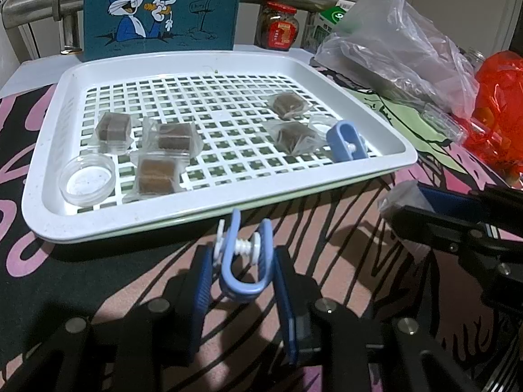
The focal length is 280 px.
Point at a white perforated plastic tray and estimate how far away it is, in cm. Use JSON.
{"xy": [219, 91], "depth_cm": 30.1}
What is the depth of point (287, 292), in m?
0.09
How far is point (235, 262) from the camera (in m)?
0.16
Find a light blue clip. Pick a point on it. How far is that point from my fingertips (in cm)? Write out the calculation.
Where the fingertips would meet: at (241, 253), depth ≈ 13.1 cm
Light blue clip: at (229, 246), depth ≈ 11.6 cm
Ahead = object depth - fingertip depth = 11.6 - 13.1 = -1.5 cm
Right of the fingertips ≈ -0.5 cm
Down from the fingertips ≈ -0.7 cm
Straight-line distance = √(ahead² + right² + down²) = √((-1.5)² + (-0.5)² + (-0.7)²) = 1.7 cm
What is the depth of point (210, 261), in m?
0.11
